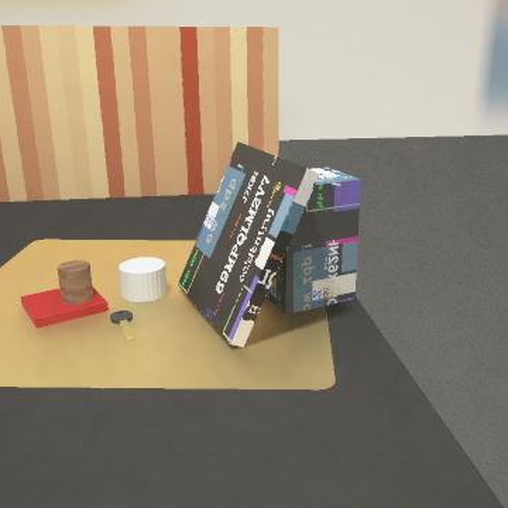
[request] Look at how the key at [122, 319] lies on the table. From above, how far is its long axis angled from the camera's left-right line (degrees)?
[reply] 70
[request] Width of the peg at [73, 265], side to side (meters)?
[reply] 0.029
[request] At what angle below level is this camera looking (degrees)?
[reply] 20
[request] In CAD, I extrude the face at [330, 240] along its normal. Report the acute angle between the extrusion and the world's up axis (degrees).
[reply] 90
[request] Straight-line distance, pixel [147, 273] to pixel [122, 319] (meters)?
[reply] 0.056
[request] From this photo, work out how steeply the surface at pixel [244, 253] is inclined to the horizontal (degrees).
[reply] 64
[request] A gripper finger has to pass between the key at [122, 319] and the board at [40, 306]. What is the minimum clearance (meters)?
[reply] 0.013
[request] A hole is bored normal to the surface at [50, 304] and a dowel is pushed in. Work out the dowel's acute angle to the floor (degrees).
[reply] 90
